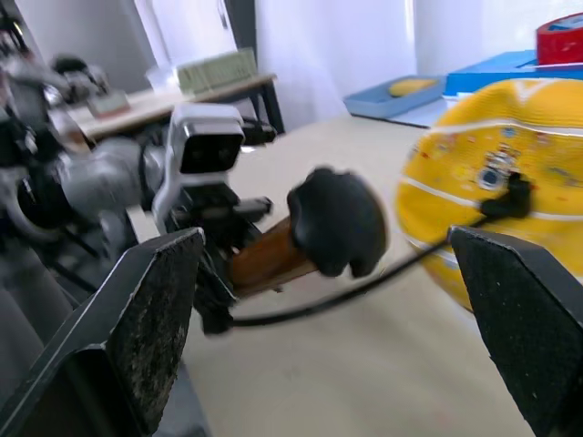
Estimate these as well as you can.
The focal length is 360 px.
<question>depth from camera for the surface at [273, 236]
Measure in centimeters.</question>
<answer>20.3</answer>
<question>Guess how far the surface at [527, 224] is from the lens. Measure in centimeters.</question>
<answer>21.4</answer>
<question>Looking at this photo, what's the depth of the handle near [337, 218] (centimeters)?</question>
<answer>15.3</answer>
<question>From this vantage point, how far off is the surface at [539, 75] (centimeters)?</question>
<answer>48.3</answer>
